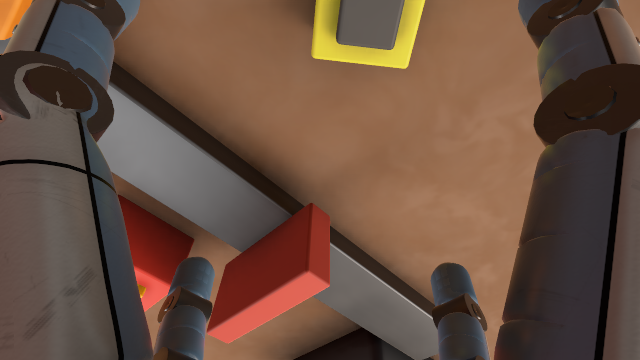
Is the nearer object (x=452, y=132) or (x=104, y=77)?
(x=104, y=77)

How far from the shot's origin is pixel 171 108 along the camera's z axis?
8.90 inches

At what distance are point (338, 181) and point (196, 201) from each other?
102 millimetres

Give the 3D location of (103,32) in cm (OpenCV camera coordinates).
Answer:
(-4.7, -3.2, 7.8)

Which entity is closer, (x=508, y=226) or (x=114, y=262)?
(x=114, y=262)

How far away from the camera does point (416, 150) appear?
24.6 cm

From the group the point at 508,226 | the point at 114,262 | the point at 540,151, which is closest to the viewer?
the point at 114,262

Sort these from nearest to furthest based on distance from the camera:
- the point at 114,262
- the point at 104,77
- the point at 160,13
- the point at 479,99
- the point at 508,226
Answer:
1. the point at 114,262
2. the point at 104,77
3. the point at 160,13
4. the point at 479,99
5. the point at 508,226

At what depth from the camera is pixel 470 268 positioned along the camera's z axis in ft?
1.051

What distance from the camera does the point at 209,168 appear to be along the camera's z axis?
23.5cm

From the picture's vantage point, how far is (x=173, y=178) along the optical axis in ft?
0.789

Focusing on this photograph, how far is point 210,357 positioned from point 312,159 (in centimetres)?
31.7

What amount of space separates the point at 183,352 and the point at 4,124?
0.103 m

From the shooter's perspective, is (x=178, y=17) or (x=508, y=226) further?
(x=508, y=226)

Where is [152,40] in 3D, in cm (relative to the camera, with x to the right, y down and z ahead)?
(-9.5, -7.9, 20.5)

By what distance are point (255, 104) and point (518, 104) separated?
0.537 ft

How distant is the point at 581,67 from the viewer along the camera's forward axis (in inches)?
2.57

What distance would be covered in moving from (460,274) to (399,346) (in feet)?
0.788

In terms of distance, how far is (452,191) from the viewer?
0.267 m

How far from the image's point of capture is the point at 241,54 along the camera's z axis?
0.684ft

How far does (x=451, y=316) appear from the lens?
0.476 feet

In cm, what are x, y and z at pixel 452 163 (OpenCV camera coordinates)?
(9.2, -1.2, 25.2)

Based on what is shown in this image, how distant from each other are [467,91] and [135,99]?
0.643 ft
